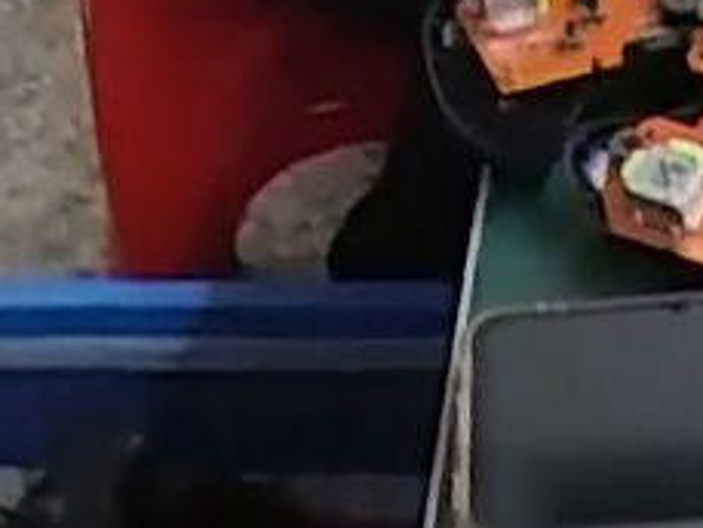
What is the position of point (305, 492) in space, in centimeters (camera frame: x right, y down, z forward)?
(-2.6, 13.3, 109.9)

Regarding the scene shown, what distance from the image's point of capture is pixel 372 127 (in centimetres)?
179.7

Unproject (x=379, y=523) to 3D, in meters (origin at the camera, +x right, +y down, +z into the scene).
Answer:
(0.017, 0.151, 1.095)

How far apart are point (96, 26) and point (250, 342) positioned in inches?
14.68

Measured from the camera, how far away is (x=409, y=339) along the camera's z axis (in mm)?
1027

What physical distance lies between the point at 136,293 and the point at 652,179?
24.93 inches

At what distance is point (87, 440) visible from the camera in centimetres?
109.7

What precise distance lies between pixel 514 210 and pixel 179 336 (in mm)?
585

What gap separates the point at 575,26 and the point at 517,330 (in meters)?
0.115

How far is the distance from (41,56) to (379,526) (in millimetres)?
1264

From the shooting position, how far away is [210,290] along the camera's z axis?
1038 mm

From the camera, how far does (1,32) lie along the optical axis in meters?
2.286

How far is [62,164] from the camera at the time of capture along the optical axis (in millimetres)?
2119

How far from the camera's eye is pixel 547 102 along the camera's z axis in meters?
0.513

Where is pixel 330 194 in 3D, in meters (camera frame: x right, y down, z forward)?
(-0.022, -0.073, 1.974)

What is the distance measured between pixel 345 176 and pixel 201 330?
91.8 centimetres

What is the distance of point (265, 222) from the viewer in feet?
6.323

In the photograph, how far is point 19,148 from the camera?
212.0cm

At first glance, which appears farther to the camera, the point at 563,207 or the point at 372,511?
the point at 372,511
